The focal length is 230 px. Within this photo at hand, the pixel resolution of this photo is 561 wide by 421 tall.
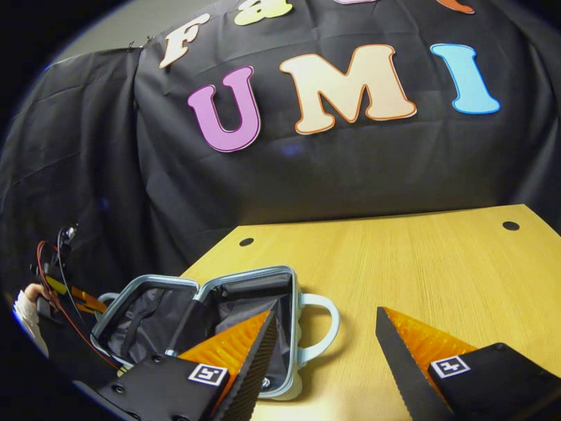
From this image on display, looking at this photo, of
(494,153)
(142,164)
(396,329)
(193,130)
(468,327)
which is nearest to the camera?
(396,329)

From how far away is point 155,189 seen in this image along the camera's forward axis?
1.060 metres

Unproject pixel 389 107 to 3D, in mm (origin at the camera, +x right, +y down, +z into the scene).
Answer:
(306, -359, 546)

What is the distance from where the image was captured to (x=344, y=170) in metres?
0.678

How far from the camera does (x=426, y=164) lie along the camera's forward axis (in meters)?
0.568

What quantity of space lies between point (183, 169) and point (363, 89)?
2.620 ft

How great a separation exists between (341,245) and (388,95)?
0.537 meters

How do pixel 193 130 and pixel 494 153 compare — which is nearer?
pixel 494 153

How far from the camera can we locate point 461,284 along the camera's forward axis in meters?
0.324

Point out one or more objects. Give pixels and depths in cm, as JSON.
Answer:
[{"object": "table", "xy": [433, 275], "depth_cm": 38.3}]

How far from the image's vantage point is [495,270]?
0.994 feet

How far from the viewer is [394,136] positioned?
1.888ft

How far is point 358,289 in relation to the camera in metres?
0.426

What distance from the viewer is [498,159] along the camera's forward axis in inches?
17.67

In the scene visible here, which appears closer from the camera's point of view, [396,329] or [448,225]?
[396,329]

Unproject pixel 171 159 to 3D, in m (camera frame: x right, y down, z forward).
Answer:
(-0.516, -0.265, 0.934)

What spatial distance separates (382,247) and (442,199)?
0.302m

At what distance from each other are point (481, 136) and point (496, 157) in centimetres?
9.9
